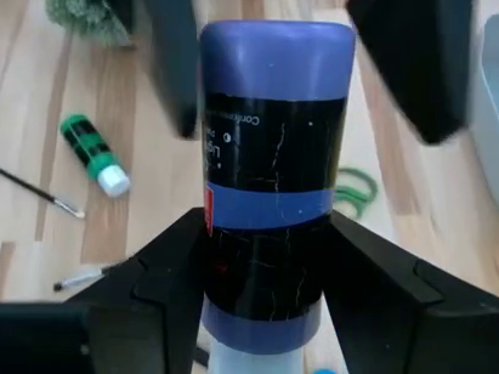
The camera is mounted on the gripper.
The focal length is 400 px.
(1) In the direction the gripper is pointing, how far off is the small paint bottle in centimetres?
Solution: 29.2 centimetres.
(2) Distance, please: fingertips to the white cap at pixel [113, 179]. [centimetres]
Solution: 30.9 centimetres.
